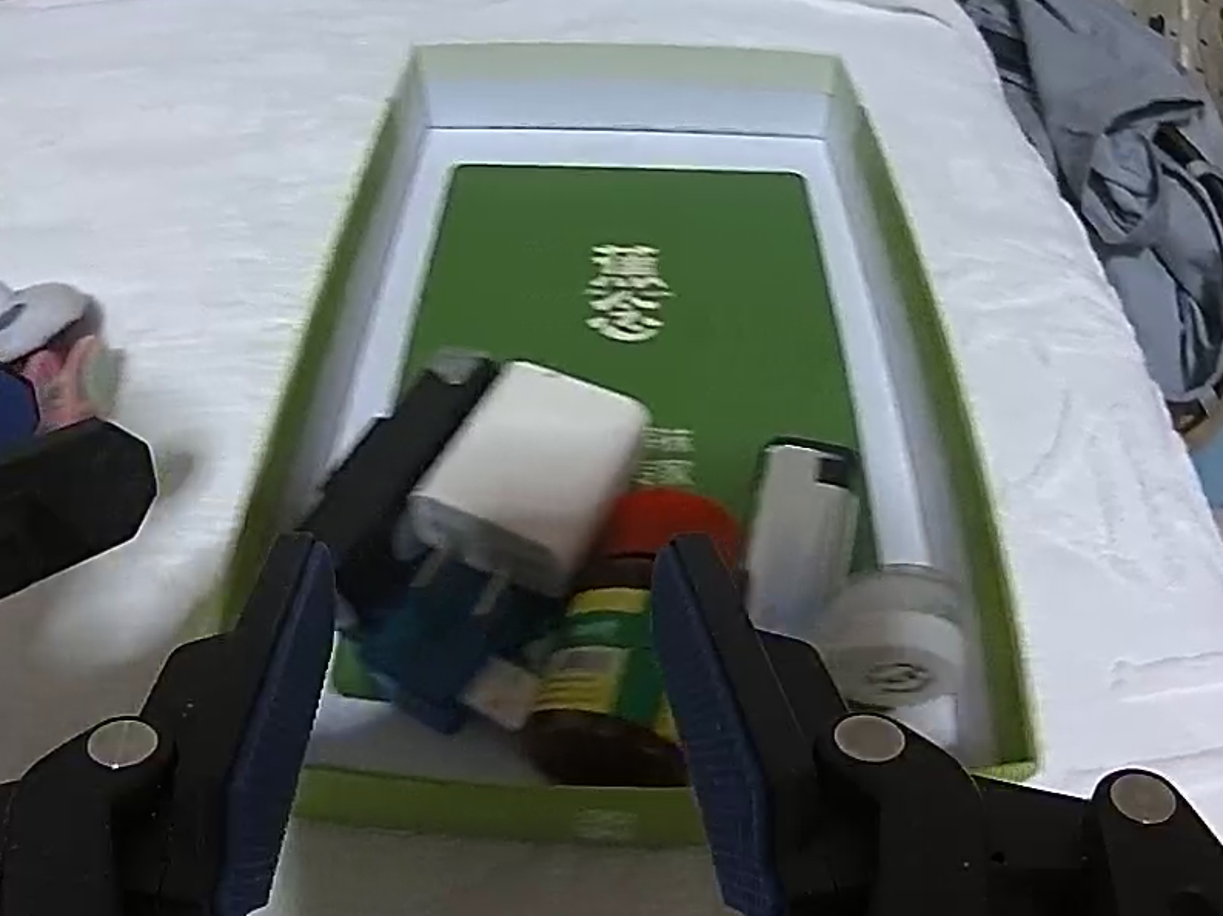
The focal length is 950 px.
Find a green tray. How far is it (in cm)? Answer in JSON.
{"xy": [935, 367], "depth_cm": 20.0}
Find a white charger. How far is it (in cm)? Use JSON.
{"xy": [536, 478], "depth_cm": 17.8}
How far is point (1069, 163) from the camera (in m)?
0.464
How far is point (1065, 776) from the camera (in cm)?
14.8
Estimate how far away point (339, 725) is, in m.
0.179
